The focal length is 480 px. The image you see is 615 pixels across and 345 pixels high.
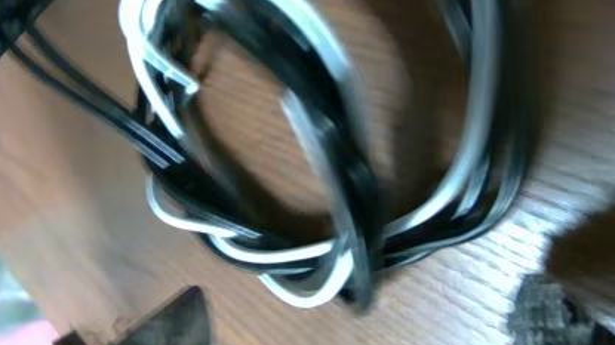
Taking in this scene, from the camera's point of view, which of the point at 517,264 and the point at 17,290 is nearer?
the point at 517,264

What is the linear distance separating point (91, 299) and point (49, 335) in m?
0.627

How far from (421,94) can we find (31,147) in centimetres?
34.8

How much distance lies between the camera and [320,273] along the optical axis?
0.451ft

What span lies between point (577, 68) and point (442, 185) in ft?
0.123

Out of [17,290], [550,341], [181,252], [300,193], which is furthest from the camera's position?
[17,290]

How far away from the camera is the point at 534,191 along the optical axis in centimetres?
9.1

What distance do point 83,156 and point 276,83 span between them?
0.628 ft

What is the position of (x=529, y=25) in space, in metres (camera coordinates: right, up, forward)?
(0.039, 0.026, 0.081)

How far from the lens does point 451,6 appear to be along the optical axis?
90 millimetres

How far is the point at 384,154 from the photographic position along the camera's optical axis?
116 millimetres

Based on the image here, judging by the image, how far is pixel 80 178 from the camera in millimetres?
306

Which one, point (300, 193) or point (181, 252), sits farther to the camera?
point (181, 252)

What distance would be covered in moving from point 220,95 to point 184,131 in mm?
25

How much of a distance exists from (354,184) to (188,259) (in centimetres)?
13.9

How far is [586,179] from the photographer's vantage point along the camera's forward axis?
83mm

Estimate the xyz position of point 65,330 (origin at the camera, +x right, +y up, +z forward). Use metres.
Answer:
(-0.254, -0.167, 0.535)

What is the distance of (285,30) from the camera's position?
11.2cm

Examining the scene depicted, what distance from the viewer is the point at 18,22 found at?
0.567 ft

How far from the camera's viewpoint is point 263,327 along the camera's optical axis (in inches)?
7.77

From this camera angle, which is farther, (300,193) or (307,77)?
(300,193)

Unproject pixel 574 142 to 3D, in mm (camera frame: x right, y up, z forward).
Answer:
(48, 5, 82)

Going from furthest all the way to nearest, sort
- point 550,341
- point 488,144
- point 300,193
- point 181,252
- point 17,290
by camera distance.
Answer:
1. point 17,290
2. point 181,252
3. point 300,193
4. point 488,144
5. point 550,341
